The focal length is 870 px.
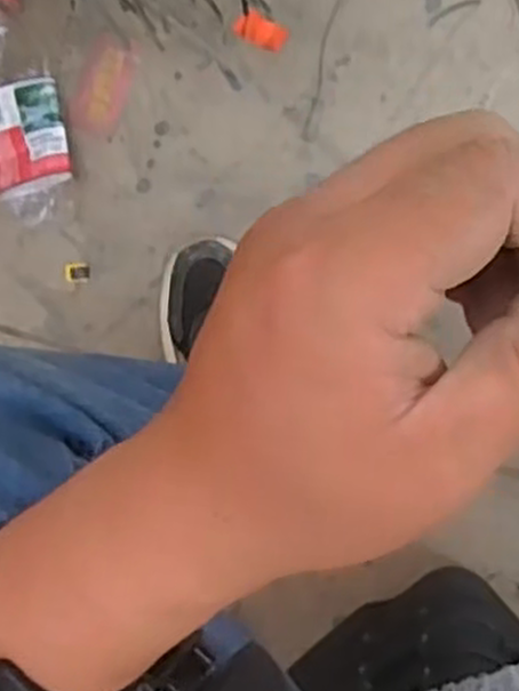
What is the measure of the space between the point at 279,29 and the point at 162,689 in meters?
0.64

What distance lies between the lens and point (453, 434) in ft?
0.57

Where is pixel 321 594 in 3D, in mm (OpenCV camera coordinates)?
(56, 224, 776)

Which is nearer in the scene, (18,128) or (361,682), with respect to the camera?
(361,682)

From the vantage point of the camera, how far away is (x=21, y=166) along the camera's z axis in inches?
30.95

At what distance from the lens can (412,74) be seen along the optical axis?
0.75 metres

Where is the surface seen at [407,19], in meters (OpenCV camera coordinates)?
(0.128, -0.281, 0.750)

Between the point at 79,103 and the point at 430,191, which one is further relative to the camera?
the point at 79,103

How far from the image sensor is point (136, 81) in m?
0.80

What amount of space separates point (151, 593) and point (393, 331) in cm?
8.7

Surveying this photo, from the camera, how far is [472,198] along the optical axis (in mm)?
162

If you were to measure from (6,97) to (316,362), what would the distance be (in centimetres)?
69.0

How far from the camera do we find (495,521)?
747 mm

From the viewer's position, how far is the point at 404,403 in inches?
6.96

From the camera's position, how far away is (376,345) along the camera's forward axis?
16.6 centimetres

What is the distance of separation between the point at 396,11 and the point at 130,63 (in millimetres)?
240

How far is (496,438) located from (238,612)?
0.67 metres

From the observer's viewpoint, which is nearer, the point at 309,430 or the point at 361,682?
the point at 309,430

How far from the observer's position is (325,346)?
166mm

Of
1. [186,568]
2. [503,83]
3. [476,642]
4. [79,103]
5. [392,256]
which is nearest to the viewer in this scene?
[392,256]

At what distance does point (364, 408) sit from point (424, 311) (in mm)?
22

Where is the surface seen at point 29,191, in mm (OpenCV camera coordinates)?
(-204, -137, 792)

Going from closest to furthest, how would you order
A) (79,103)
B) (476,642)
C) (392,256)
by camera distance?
(392,256) → (476,642) → (79,103)
